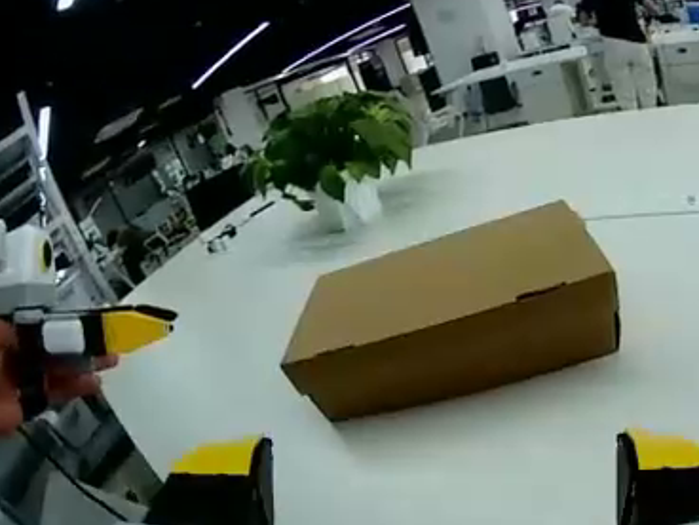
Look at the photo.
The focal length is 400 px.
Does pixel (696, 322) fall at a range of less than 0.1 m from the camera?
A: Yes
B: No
B
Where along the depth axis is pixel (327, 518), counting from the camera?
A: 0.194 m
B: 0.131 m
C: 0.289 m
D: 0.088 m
C
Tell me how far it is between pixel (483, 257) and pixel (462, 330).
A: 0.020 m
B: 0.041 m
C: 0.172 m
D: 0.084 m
D
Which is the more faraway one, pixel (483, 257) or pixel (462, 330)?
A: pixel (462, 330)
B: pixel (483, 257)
B
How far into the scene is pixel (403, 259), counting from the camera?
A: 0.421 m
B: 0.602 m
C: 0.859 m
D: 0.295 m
A
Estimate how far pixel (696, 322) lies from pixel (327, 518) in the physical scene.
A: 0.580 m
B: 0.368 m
B
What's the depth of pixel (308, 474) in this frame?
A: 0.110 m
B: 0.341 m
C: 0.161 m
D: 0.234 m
B
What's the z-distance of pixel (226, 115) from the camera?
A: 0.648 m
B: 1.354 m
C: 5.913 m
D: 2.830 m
C
